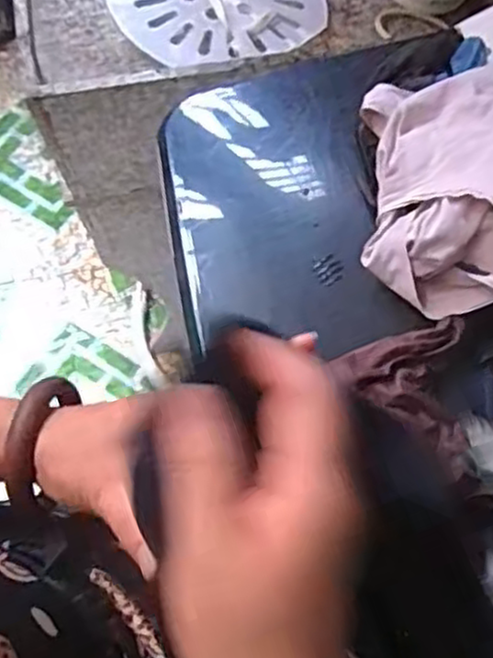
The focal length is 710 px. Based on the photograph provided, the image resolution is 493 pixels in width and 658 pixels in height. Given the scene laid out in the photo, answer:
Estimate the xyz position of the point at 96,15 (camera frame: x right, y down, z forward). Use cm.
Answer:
(-15.6, -33.1, 77.2)

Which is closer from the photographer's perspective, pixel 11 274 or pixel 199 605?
pixel 199 605

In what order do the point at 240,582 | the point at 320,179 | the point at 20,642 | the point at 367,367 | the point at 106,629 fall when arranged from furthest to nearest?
the point at 320,179
the point at 367,367
the point at 106,629
the point at 20,642
the point at 240,582

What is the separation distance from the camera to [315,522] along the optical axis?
0.23 metres

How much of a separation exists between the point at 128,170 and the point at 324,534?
0.68 metres

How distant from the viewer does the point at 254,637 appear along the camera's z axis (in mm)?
226

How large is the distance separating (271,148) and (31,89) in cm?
25.3

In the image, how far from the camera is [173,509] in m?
0.24

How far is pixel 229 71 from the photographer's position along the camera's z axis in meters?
0.72

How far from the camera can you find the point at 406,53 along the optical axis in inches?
23.67

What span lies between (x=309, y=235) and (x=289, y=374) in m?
0.37

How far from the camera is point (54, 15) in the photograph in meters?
0.77

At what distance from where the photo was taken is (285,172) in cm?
63.7

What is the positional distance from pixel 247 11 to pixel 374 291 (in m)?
0.40

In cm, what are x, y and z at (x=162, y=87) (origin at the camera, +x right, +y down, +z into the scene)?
(-8.2, -24.0, 72.2)

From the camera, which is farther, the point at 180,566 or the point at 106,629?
the point at 106,629

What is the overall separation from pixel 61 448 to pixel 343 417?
17.1 cm

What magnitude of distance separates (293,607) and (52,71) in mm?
643

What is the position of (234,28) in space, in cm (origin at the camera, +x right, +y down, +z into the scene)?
(-1.1, -32.1, 77.3)

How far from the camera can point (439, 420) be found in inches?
20.58

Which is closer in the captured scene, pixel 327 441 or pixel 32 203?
pixel 327 441

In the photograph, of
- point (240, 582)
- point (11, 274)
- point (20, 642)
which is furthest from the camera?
point (11, 274)

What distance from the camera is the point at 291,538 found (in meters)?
0.23
